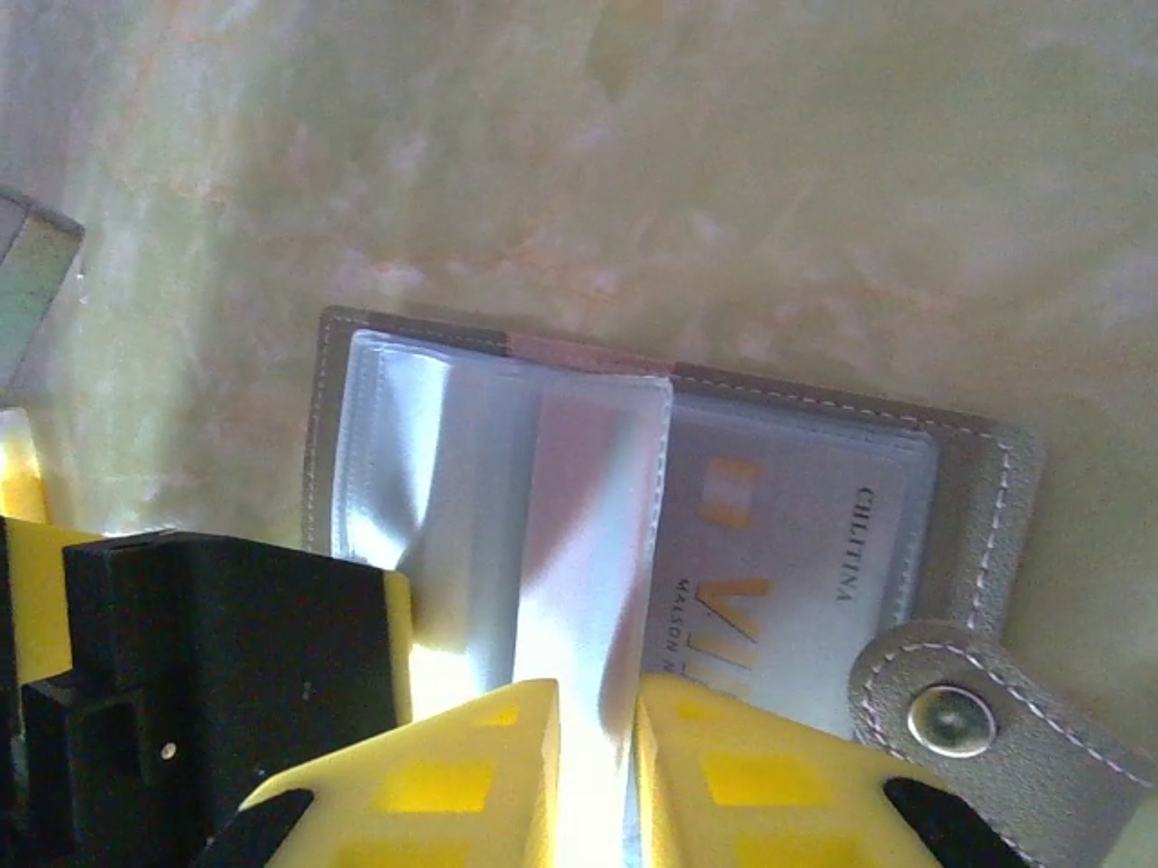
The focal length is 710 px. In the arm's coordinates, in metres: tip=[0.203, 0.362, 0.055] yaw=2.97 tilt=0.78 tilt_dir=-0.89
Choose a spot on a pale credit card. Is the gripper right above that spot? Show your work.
Pale credit card: at (797, 525)
Going straight down, the gripper lands at: (714, 655)
Error right in the picture ≈ 0.015 m
Error up in the picture ≈ 0.022 m
Picture right, in the arm's axes = (cos(yaw), sin(yaw)) = (cos(2.97), sin(2.97)) = (-0.985, 0.171)
Picture up, in the arm's axes = (-sin(yaw), cos(yaw)) = (-0.171, -0.985)
Move = error right × picture right + error up × picture up = 0.015 × (-0.985, 0.171) + 0.022 × (-0.171, -0.985) = (-0.019, -0.019) m
Target = tip + move = (0.203, 0.362) + (-0.019, -0.019) = (0.184, 0.343) m
Length of the move = √((-0.019)² + (-0.019)²) = 0.027 m
Lined up (within 0.02 m)? 0.027 ≥ 0.02, so no
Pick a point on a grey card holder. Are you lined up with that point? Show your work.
Grey card holder: at (977, 489)
Going straight down, the gripper lands at: (714, 655)
Error right in the picture ≈ 0.040 m
Error up in the picture ≈ 0.027 m
Picture right, in the arm's axes = (cos(yaw), sin(yaw)) = (cos(2.97), sin(2.97)) = (-0.985, 0.171)
Picture up, in the arm's axes = (-sin(yaw), cos(yaw)) = (-0.171, -0.985)
Move = error right × picture right + error up × picture up = 0.040 × (-0.985, 0.171) + 0.027 × (-0.171, -0.985) = (-0.044, -0.020) m
Target = tip + move = (0.203, 0.362) + (-0.044, -0.020) = (0.159, 0.342) m
Length of the move = √((-0.044)² + (-0.020)²) = 0.048 m
Lined up (within 0.02 m)? 0.048 ≥ 0.02, so no
